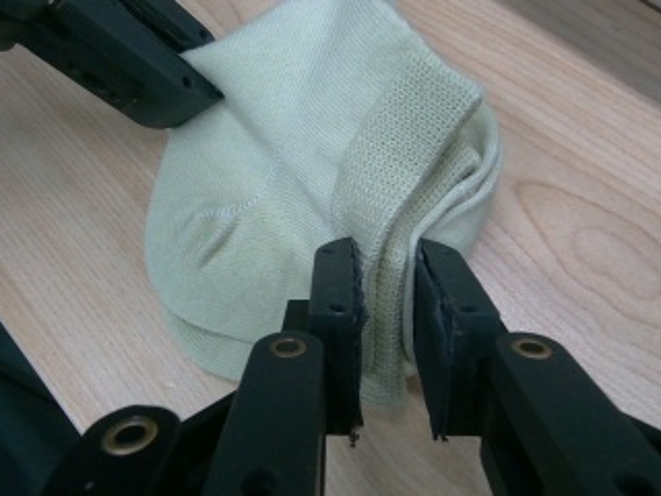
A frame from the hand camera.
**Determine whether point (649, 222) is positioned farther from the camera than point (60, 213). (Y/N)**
N

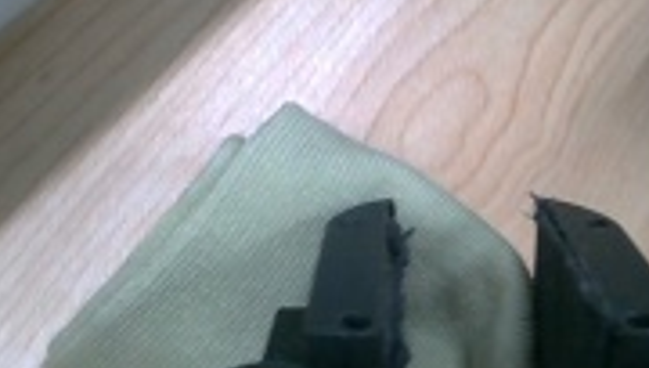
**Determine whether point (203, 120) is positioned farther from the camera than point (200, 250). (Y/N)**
Y

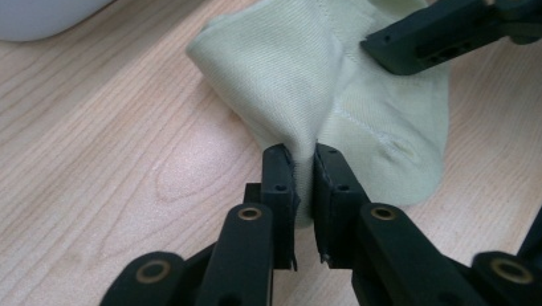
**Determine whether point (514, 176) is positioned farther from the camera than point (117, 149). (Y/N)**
Y

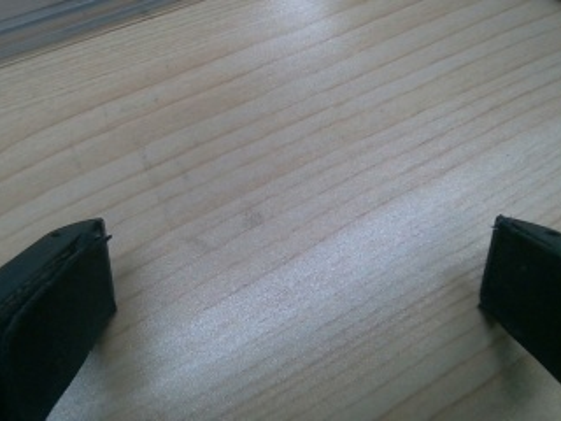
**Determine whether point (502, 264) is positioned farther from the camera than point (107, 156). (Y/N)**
N

